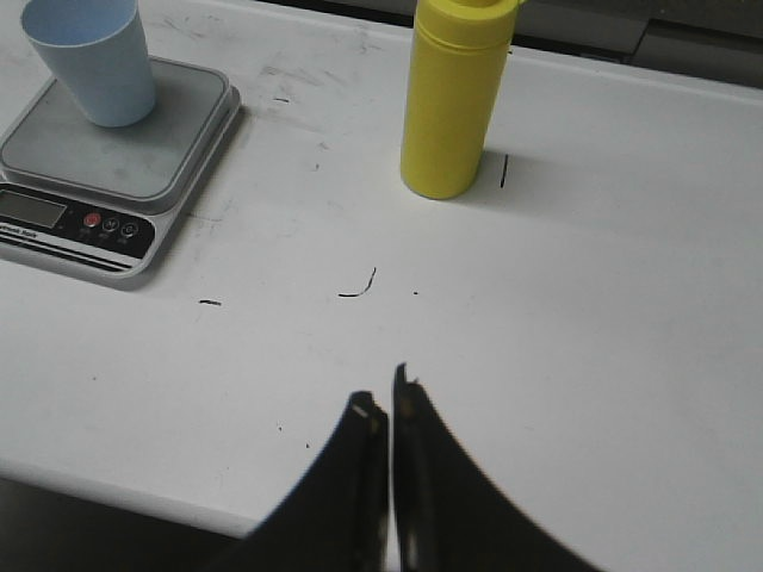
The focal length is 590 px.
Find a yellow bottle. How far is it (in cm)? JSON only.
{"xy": [461, 36], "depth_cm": 34.3}
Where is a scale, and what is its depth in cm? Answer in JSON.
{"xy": [93, 196], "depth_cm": 43.3}
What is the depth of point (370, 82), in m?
0.552
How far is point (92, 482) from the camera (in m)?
0.354
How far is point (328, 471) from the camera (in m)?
0.082
